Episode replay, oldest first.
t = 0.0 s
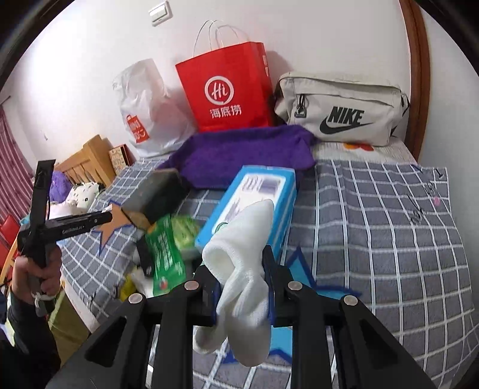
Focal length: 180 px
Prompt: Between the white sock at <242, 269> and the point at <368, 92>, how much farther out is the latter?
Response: With the white sock at <242, 269> set to zero depth, the point at <368, 92> sits at 22.4 cm.

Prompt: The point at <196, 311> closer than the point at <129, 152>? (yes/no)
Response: Yes.

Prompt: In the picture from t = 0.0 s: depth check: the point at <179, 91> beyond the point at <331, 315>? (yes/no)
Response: Yes.

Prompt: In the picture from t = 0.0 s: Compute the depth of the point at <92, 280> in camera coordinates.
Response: From the lens, the point at <92, 280> is about 25.2 cm away.

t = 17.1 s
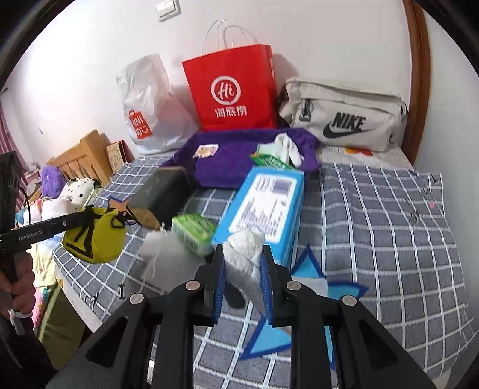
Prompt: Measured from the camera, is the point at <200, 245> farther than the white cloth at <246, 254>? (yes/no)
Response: Yes.

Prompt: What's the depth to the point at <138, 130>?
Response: From the look of it, the point at <138, 130> is 48.1 cm from the camera.

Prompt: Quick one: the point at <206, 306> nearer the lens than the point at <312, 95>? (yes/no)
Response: Yes.

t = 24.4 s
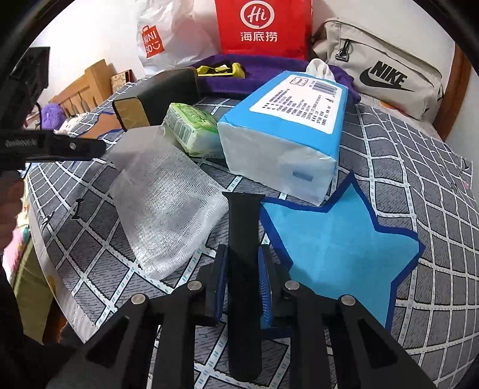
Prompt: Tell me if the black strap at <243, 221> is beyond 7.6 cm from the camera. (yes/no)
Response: Yes.

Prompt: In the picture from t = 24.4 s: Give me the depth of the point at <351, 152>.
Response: The point at <351, 152> appears at a camera distance of 17.6 cm.

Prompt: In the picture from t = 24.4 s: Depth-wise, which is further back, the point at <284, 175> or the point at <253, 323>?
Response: Depth comparison of the point at <284, 175> and the point at <253, 323>: the farther is the point at <284, 175>.

